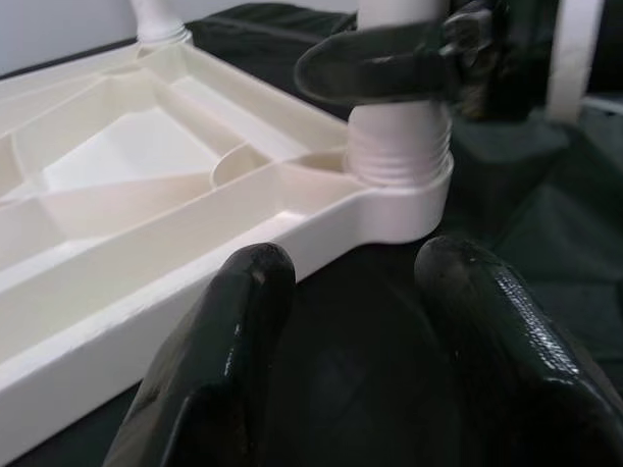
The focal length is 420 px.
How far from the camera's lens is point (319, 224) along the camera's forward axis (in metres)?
0.176

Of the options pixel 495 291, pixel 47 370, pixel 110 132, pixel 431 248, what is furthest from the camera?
pixel 110 132

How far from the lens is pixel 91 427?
14.8 cm

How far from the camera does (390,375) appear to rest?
160 millimetres

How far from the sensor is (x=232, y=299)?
6.9cm

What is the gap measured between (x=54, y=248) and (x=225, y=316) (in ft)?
0.618

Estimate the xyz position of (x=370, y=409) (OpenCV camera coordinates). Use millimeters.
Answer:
(22, 64, 152)

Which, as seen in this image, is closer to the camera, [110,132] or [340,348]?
[340,348]

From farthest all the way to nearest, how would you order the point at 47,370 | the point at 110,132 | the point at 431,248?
1. the point at 110,132
2. the point at 47,370
3. the point at 431,248

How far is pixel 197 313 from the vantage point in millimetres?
68

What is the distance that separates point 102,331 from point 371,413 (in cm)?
9.7

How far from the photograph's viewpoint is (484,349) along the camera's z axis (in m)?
0.065

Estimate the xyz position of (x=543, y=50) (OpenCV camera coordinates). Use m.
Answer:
(0.066, -0.052, 0.117)

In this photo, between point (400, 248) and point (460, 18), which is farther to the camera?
point (400, 248)

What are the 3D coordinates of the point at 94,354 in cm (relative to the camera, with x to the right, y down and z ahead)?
(-7.1, 4.0, 13.8)

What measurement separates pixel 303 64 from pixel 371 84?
2.8 cm

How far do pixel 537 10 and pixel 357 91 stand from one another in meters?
0.055

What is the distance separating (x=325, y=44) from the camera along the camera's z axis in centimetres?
13.7

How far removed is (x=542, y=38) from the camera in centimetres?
11.5

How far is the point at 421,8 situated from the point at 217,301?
12.4 centimetres

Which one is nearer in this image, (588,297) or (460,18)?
(460,18)

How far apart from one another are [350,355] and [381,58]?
0.361 ft

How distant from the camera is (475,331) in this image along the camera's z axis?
0.220 ft
